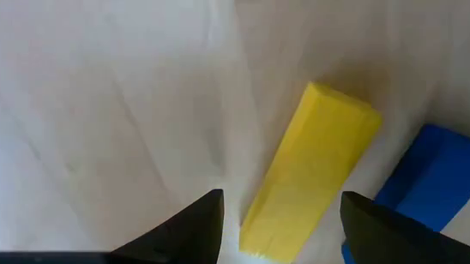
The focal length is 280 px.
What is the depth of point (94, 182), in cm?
12.7
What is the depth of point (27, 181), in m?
0.13
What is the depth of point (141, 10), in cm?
9.2
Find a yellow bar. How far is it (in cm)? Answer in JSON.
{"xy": [336, 122], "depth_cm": 9.2}
